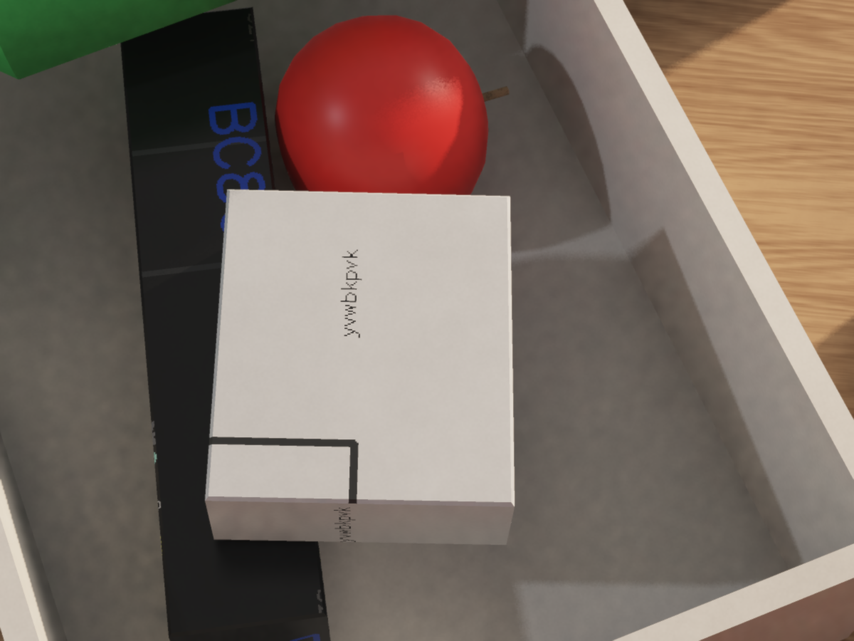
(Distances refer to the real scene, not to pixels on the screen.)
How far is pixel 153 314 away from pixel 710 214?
0.145 meters

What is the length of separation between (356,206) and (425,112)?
42mm

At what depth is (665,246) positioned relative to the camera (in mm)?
472

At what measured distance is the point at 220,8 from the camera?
54.3 centimetres

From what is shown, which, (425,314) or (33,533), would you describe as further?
(33,533)

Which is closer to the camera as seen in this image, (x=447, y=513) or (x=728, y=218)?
(x=447, y=513)

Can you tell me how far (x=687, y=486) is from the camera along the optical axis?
0.476 meters

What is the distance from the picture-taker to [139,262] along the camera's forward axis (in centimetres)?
45.6

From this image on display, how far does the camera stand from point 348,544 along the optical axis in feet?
1.535

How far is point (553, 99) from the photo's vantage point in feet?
1.722

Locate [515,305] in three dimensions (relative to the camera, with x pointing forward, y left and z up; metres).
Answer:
(0.500, -0.026, 0.004)

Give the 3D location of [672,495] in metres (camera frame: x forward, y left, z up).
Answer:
(0.475, -0.068, -0.048)

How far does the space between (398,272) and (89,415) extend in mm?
112

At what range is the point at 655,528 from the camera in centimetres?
47.1

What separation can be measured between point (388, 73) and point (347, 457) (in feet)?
0.372

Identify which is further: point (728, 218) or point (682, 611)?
point (682, 611)

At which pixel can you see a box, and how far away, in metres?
[180, 253], 0.457 metres

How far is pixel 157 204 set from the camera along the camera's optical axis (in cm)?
46.3
